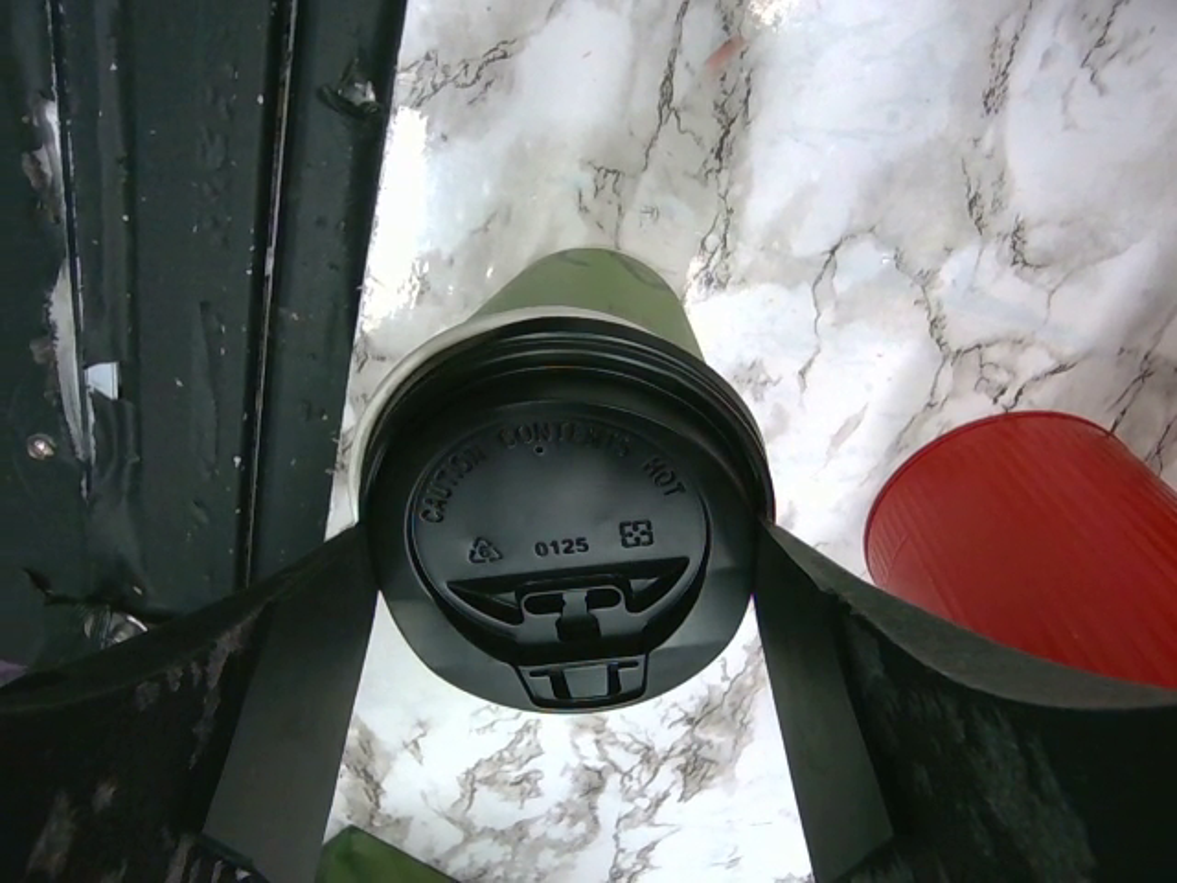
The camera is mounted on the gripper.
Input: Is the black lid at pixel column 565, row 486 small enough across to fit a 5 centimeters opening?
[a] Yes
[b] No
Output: [b]
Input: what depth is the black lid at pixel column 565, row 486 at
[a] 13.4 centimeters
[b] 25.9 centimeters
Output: [a]
